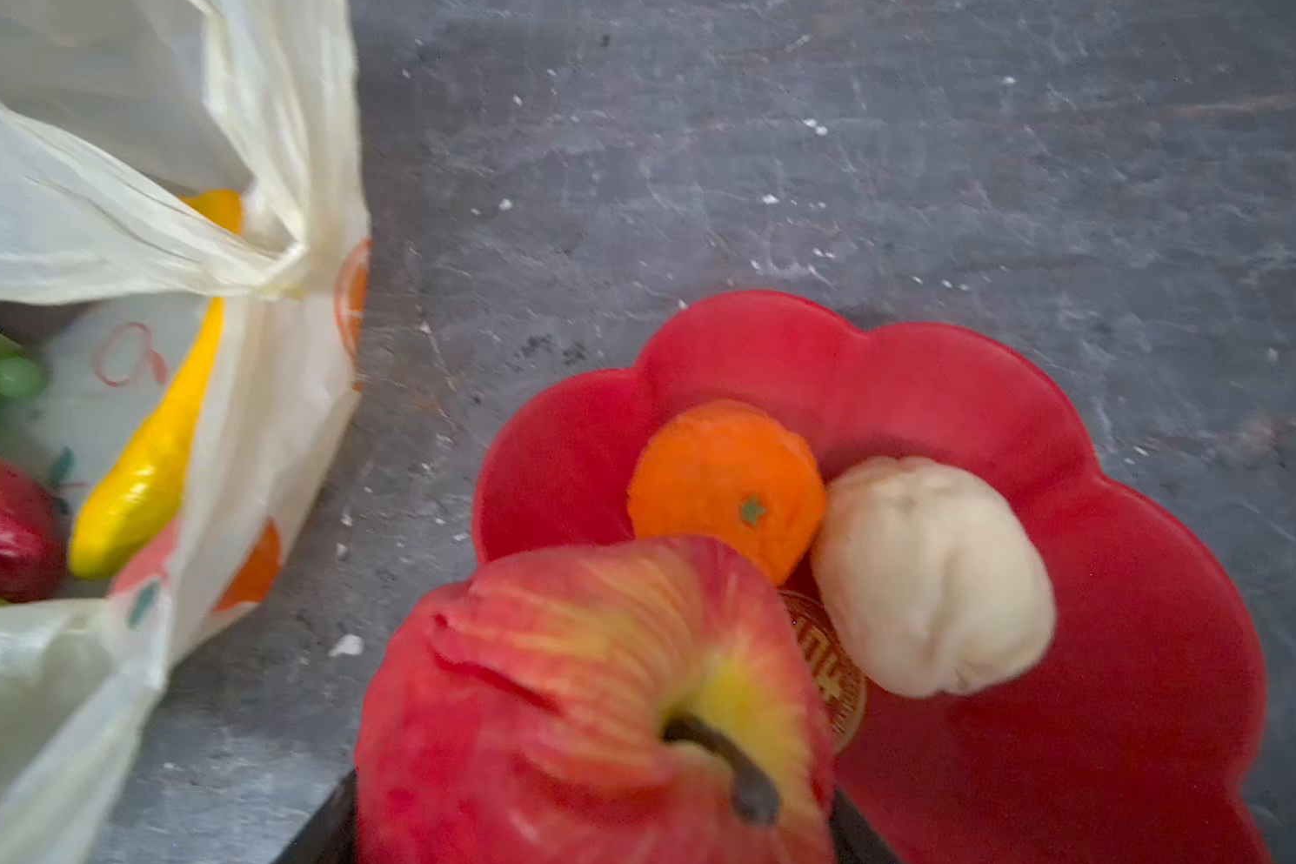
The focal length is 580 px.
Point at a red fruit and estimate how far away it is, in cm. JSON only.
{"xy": [570, 836], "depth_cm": 6.3}
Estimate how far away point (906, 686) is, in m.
0.185
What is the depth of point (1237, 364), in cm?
25.9
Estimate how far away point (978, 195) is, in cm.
29.6
